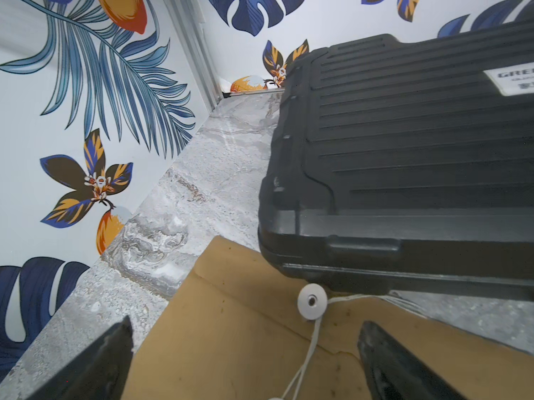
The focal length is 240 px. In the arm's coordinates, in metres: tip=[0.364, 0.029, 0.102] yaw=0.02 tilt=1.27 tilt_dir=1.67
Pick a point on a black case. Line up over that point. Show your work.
Black case: pixel (427, 184)
Where the gripper would land: (279, 385)
Gap right in the image ≈ 0.103 m
Gap up in the image ≈ 0.071 m
Image right, in the arm's axes = (cos(yaw), sin(yaw)) = (cos(0.02), sin(0.02)) = (1.000, 0.020)
Image up, in the arm's axes = (-sin(yaw), cos(yaw)) = (-0.020, 1.000)
Move = gap right × image right + gap up × image up = 0.103 × (1.000, 0.020) + 0.071 × (-0.020, 1.000) = (0.102, 0.073) m
Goal = tip + move = (0.364, 0.029) + (0.102, 0.073) = (0.466, 0.102) m
Distance to move = √(0.102² + 0.073²) = 0.125 m
Lined up already (within 0.02 m)? 0.125 ≥ 0.02, so no
